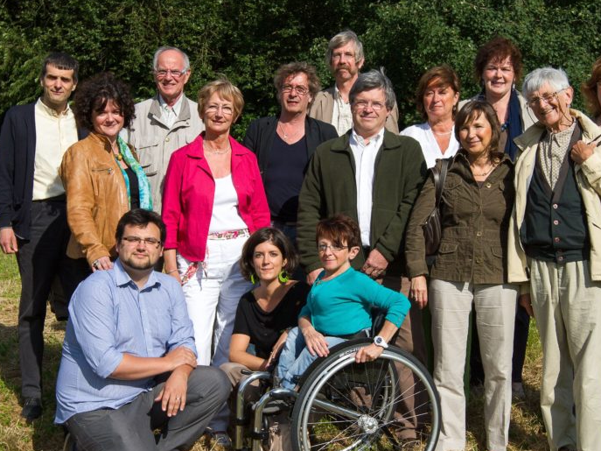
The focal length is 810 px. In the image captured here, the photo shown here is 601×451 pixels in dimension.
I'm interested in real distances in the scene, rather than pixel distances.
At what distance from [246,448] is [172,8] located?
1612 centimetres

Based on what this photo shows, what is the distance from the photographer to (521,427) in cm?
470

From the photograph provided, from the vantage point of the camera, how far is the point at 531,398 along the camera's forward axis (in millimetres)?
5169

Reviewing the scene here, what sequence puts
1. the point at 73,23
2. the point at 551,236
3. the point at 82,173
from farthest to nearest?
the point at 73,23
the point at 82,173
the point at 551,236

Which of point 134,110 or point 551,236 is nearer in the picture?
point 551,236

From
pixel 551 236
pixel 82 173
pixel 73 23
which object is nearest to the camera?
pixel 551 236

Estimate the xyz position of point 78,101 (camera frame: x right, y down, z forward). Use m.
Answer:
(-1.25, -0.70, 4.62)

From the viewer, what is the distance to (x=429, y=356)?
4.70 meters

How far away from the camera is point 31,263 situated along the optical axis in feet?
16.2

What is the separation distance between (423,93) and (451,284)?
47.0 inches

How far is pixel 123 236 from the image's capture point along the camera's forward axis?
4.16 m

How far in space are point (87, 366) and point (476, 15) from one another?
12239 millimetres

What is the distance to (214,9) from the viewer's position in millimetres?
18976

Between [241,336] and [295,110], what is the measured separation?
55.8 inches

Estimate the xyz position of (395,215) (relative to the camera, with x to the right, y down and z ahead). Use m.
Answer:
(0.51, -0.05, 4.31)

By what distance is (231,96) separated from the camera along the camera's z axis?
4.69 meters

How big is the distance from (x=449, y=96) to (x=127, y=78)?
51.2ft

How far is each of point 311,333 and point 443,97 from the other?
158cm

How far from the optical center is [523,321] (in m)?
5.01

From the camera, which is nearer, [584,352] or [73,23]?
[584,352]

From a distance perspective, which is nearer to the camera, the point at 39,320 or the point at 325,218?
the point at 325,218

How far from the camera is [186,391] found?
4223 millimetres

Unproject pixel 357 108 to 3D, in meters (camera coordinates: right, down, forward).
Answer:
(0.31, -0.63, 4.37)
